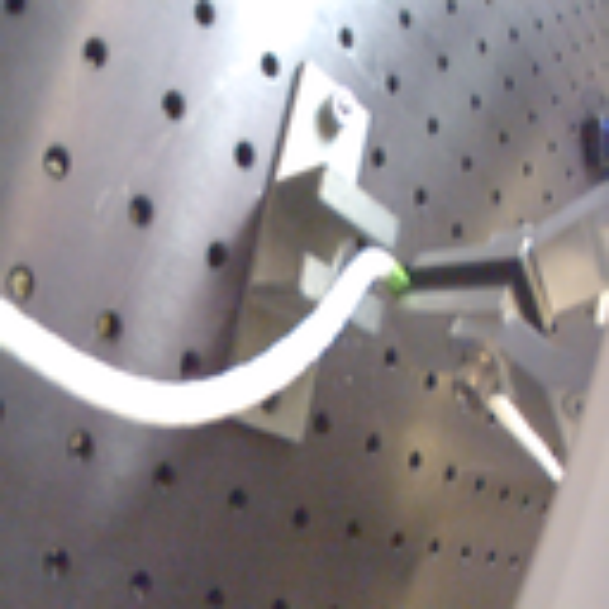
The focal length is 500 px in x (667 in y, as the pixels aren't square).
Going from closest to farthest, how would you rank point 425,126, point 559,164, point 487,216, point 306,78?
point 306,78, point 425,126, point 487,216, point 559,164

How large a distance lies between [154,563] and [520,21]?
0.842 ft

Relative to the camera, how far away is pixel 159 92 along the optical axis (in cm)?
12.6

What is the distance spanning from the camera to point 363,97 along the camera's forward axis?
0.557 ft

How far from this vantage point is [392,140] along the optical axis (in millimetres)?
178

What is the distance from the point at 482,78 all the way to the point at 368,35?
7.3cm

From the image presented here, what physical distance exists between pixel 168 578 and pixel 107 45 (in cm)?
11.1

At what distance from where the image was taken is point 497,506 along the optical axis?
0.226 metres

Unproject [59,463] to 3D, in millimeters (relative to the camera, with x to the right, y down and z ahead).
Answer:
(-62, 29, 112)

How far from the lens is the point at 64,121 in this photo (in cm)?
11.1

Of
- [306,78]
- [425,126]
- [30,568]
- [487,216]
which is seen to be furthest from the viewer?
[487,216]

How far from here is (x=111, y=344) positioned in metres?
0.121

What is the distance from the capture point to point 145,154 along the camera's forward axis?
0.124 metres

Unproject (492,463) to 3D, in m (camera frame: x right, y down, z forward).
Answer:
(0.087, 0.055, 0.222)

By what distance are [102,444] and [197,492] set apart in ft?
0.098

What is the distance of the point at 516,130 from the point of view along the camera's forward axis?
231mm

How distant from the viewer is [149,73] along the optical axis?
12.4 centimetres

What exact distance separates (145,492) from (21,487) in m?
0.033

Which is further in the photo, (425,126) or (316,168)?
(425,126)

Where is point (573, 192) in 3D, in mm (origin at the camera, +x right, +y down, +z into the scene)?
(161, -53, 273)

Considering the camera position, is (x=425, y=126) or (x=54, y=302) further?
(x=425, y=126)

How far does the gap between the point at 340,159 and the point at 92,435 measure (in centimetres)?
9.8
